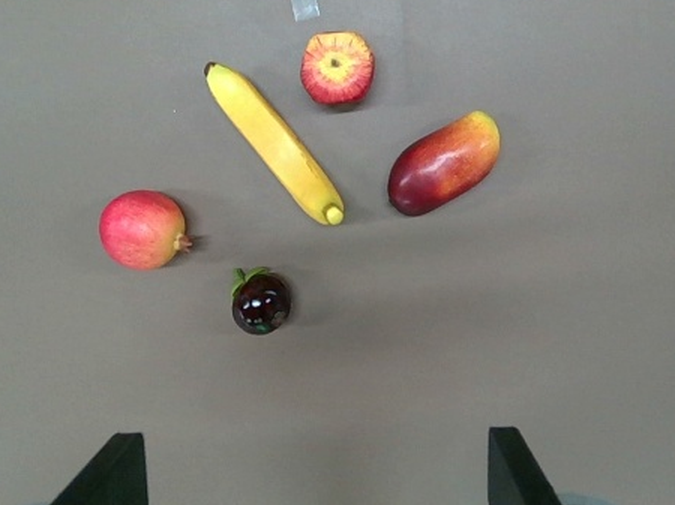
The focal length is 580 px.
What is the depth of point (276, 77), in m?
0.570
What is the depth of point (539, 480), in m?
0.121
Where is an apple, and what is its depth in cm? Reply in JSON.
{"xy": [339, 68], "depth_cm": 50.7}
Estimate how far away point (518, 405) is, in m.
0.634
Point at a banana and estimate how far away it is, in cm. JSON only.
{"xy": [273, 144], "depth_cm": 54.7}
